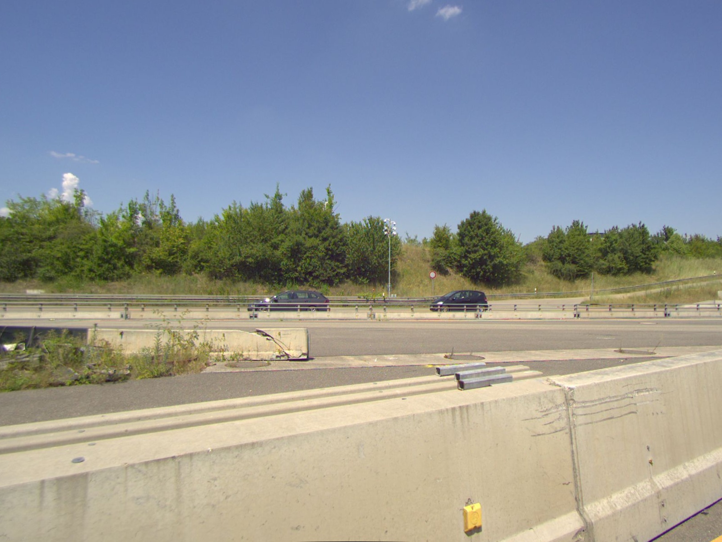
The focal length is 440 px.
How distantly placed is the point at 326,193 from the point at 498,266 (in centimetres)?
2458

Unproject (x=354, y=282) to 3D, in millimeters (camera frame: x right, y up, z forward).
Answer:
(-697, -1165, 45623)

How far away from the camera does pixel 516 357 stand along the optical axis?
823 cm

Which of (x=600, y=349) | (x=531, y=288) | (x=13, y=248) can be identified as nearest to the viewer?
(x=600, y=349)

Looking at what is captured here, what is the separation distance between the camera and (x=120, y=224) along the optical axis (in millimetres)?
43399

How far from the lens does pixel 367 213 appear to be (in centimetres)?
4754

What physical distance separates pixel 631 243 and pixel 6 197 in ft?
260

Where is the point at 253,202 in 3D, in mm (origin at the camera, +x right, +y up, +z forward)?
(-10877, 6646, 44756)

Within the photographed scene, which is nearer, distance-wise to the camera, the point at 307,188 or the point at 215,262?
the point at 215,262

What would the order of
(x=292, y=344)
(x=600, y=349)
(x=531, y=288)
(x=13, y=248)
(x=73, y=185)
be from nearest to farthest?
1. (x=292, y=344)
2. (x=600, y=349)
3. (x=13, y=248)
4. (x=73, y=185)
5. (x=531, y=288)

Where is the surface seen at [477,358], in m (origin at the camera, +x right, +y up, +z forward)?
(2.07, -1.50, 7.93)

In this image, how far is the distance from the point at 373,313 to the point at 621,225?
6125cm

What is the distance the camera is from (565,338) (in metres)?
11.4

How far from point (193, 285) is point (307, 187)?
15.7m

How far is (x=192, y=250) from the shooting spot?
145 ft

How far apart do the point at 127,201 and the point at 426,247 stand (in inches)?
1429

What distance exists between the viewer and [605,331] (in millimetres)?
13770

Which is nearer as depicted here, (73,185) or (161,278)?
(161,278)

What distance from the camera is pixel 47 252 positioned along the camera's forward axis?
41.5 metres

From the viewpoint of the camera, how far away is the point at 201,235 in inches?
1762

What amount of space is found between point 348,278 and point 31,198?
32130mm

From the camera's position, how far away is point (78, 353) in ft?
22.7

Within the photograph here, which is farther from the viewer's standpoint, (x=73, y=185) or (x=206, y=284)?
(x=73, y=185)
